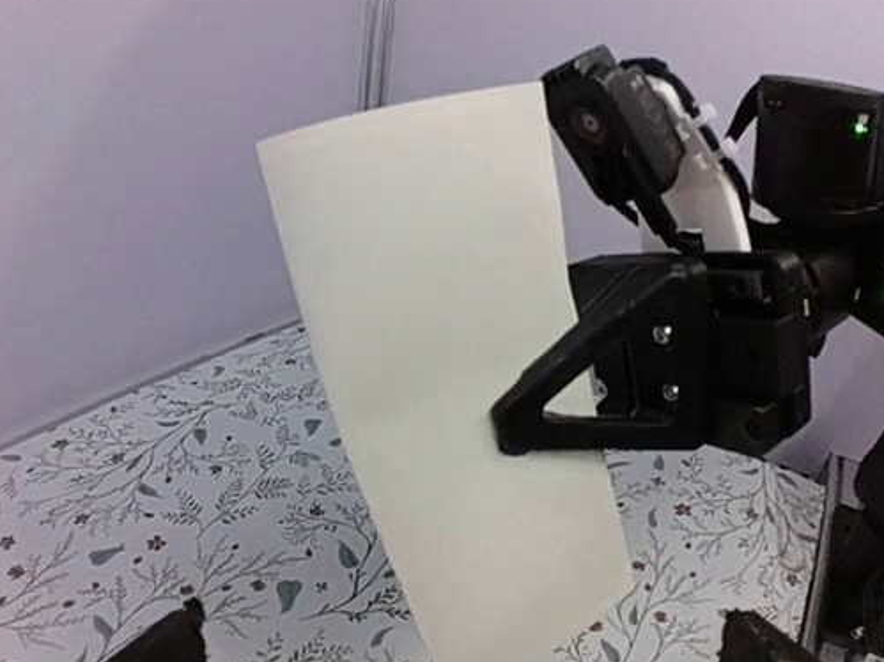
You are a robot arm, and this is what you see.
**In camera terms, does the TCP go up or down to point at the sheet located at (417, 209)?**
It's up.

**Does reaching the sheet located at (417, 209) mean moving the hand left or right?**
My answer: left.

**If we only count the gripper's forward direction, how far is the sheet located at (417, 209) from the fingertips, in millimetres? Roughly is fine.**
96 millimeters or so.

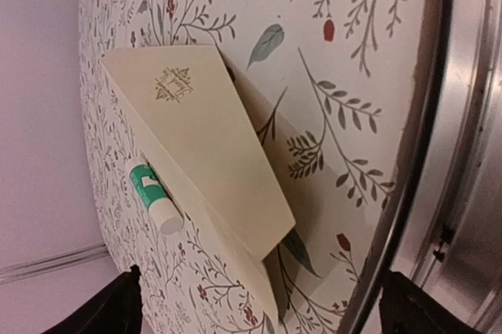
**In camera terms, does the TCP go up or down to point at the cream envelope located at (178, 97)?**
It's up.

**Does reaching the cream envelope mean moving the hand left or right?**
My answer: left.

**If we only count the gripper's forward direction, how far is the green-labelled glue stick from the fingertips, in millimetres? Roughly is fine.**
132 millimeters or so.

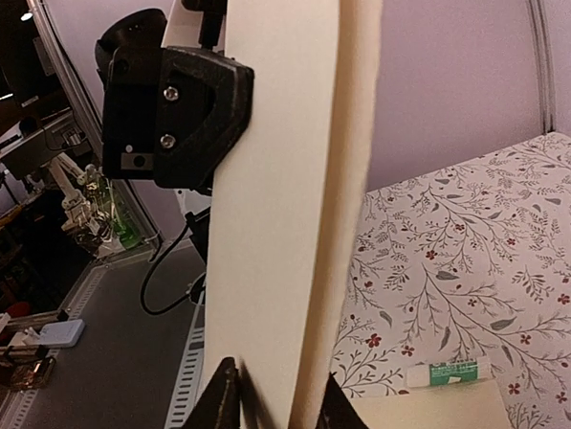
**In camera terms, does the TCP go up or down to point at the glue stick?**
It's down.

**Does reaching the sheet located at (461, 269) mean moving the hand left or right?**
My answer: right.

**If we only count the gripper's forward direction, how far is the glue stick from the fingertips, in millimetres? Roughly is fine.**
101 millimeters or so.

